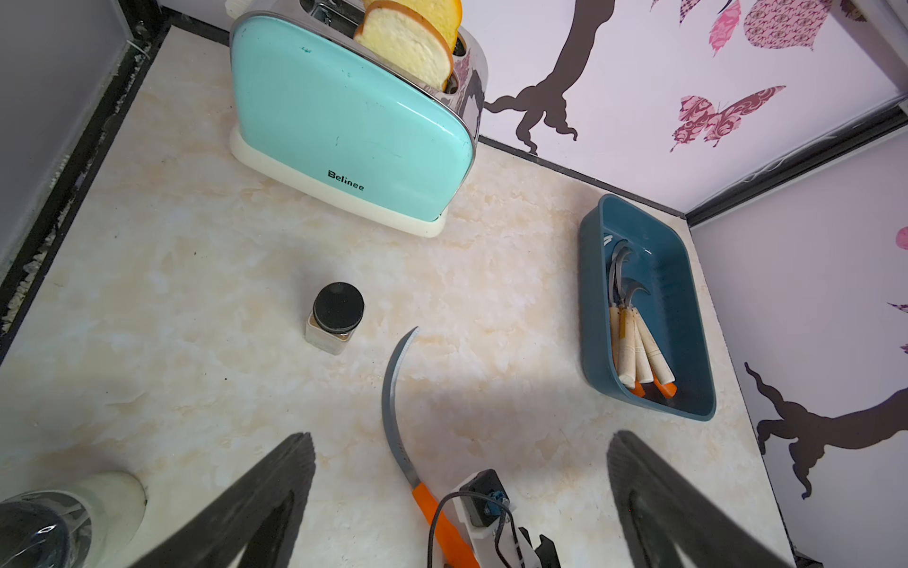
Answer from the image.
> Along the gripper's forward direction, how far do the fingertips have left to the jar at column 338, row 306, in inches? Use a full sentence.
The axial distance from the jaws to the jar at column 338, row 306 is 6.9 inches.
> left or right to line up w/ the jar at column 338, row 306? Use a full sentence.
To reach the jar at column 338, row 306, the hand has to go left.
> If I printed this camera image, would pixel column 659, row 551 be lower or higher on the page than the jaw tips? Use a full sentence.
In the camera image, pixel column 659, row 551 appears lower than the jaw tips.
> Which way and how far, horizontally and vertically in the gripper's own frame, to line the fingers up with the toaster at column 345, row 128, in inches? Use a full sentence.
Aligning the claw with the toaster at column 345, row 128 in the tool frame takes 4.3 inches left and 2.5 inches up.
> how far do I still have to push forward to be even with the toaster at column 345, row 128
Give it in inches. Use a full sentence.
Along the tool axis, the toaster at column 345, row 128 sits beyond the tool tip by 10.8 inches.
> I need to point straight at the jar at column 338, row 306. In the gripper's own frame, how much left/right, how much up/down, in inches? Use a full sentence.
In the end effector's frame, pointing the fingers straight at the jar at column 338, row 306 calls for a shift of 4.1 inches left and 2.5 inches down.
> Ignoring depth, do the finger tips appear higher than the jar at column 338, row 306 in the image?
No.
